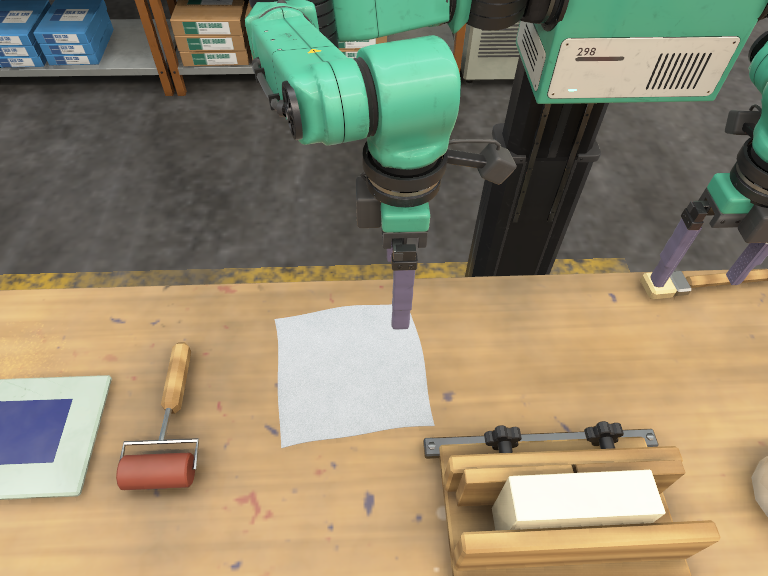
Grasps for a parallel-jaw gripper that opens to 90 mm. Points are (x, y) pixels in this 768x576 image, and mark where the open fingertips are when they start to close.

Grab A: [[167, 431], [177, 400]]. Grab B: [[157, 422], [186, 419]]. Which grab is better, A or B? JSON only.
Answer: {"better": "B", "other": "too_narrow"}

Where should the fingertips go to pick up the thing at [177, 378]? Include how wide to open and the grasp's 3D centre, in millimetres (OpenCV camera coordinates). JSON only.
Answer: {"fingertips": [[155, 416], [189, 414]], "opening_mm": 43, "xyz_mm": [-272, 164, 741]}

